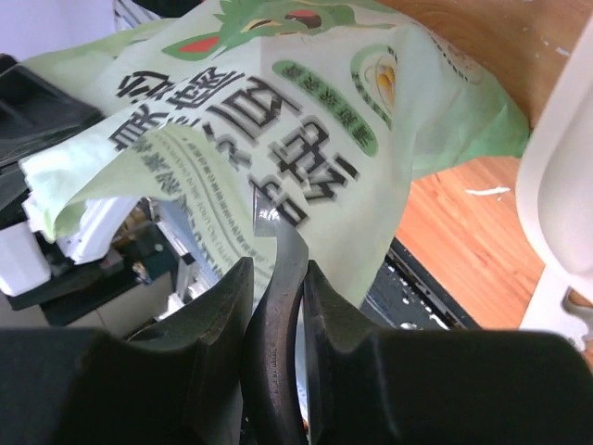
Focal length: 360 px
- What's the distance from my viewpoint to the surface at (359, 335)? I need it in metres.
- Estimated at 0.074 m.
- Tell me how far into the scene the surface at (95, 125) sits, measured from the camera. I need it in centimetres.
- Depth: 16.1 cm.
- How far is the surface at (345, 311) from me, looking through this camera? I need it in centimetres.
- 8.9 cm from the camera.
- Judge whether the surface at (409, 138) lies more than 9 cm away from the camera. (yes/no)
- yes
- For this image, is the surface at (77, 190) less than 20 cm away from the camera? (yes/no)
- yes
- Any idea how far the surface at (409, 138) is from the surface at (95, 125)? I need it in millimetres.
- Approximately 148 mm.
